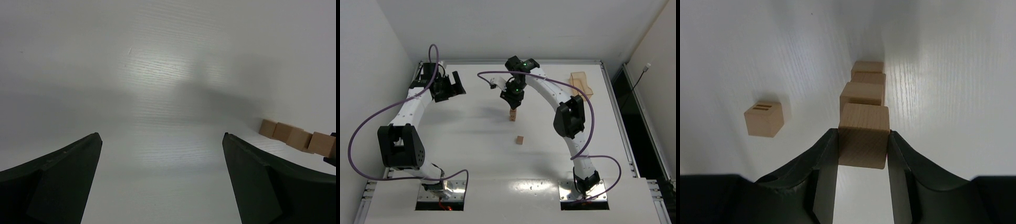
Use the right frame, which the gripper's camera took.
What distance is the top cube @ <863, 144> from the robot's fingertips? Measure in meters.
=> roughly 0.010 metres
